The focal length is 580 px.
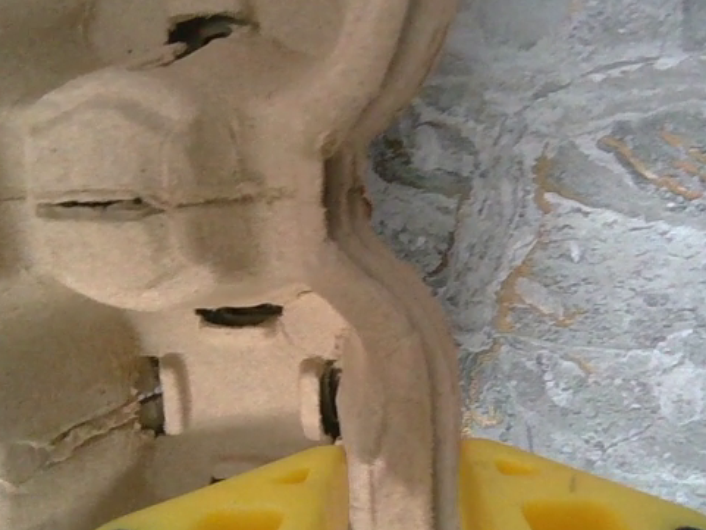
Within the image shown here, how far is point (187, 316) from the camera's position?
0.461 feet

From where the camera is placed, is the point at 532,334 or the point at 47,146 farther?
the point at 532,334

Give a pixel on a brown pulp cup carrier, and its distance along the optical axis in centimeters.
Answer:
(147, 194), 9.3 centimeters

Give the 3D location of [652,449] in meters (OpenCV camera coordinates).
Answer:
(0.077, 0.048, 0.142)

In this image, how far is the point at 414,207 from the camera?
0.476 feet

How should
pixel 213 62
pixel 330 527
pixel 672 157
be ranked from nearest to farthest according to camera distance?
pixel 330 527
pixel 213 62
pixel 672 157

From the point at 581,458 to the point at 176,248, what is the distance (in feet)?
0.381

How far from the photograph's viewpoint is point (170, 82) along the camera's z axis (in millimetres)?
95

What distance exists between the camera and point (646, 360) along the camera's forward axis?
0.138 metres

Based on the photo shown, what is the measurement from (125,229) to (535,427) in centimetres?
11.2

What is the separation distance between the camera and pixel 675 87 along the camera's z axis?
0.407 ft

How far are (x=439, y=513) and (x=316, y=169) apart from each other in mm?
61

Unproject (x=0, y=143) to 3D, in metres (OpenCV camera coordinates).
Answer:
(-0.062, -0.022, 0.105)

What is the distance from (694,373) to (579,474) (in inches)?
3.21

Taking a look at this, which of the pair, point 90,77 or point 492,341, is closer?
point 90,77

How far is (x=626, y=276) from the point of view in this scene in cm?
13.5

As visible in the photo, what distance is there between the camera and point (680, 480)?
5.59 inches

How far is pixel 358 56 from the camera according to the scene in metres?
0.081
